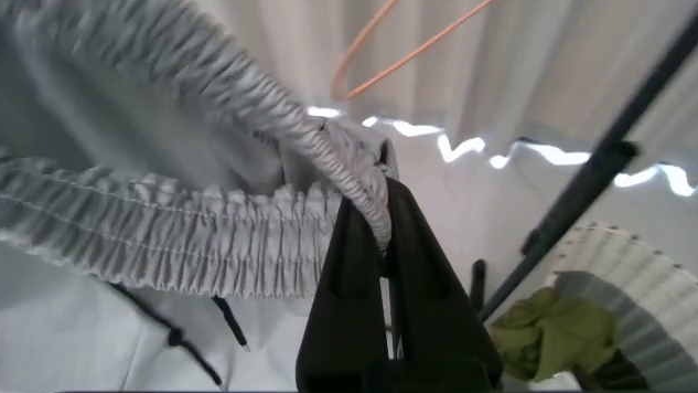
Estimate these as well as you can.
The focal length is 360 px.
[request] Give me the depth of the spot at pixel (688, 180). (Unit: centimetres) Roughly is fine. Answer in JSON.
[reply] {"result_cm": 122}
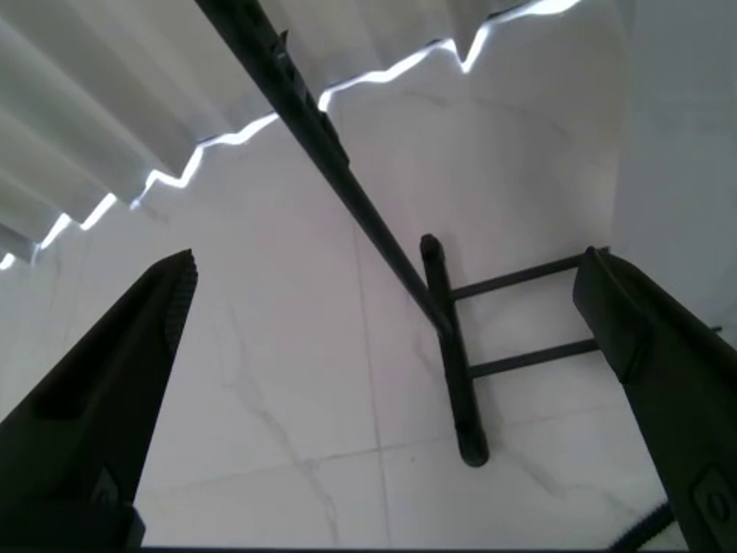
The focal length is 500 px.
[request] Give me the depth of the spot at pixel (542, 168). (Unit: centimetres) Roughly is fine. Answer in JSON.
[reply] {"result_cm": 96}
